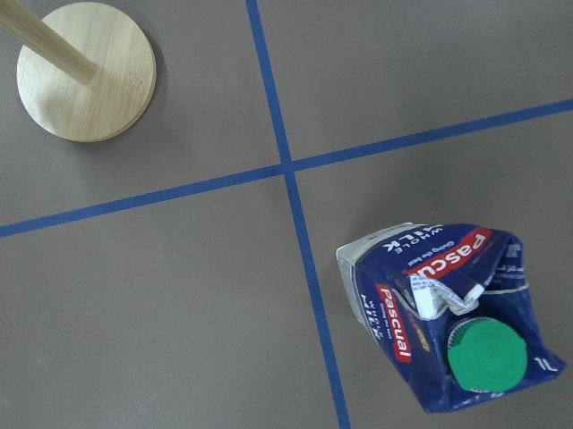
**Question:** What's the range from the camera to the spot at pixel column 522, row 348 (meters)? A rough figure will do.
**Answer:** 0.18 meters

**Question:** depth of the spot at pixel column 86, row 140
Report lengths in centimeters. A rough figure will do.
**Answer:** 37 centimeters

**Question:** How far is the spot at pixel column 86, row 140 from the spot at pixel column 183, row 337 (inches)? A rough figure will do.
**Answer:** 8 inches

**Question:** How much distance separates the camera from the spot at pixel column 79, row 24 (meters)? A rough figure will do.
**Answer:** 0.38 meters

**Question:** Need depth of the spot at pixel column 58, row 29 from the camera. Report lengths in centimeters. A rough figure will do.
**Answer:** 38 centimeters

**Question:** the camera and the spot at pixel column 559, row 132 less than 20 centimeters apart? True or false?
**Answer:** false

